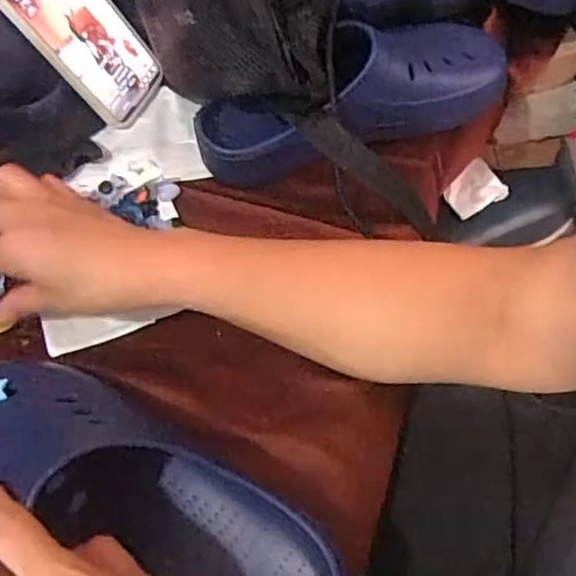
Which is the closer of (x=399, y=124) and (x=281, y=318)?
(x=281, y=318)

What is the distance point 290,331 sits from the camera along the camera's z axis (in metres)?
0.410

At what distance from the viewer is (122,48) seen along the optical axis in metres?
0.554

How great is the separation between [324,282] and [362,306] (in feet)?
0.092

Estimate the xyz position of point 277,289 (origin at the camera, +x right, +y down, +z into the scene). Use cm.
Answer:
(-0.6, 0.1, 40.5)

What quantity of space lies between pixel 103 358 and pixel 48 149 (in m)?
0.198

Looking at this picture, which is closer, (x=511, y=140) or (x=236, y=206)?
(x=236, y=206)

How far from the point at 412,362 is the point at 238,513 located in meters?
0.137

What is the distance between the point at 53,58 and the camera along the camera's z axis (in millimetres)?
508

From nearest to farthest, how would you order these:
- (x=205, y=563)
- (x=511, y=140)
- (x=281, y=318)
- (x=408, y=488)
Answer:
(x=205, y=563)
(x=281, y=318)
(x=408, y=488)
(x=511, y=140)

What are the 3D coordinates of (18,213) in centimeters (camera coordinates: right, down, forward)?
(-16.8, -4.6, 40.6)

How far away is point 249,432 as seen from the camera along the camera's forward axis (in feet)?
1.369

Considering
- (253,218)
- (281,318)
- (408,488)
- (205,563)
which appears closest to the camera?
(205,563)

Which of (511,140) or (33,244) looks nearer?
(33,244)

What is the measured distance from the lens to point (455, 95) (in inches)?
20.32

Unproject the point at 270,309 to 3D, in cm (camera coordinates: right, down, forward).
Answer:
(-1.1, 1.3, 40.6)

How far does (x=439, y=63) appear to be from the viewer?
0.506 m

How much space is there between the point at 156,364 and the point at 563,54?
49.7 cm

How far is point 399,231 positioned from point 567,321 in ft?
0.544

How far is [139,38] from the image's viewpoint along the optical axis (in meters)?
0.563

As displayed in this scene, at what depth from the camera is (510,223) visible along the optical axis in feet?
2.328

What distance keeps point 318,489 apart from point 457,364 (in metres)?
0.115

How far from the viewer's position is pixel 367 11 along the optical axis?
0.556 meters
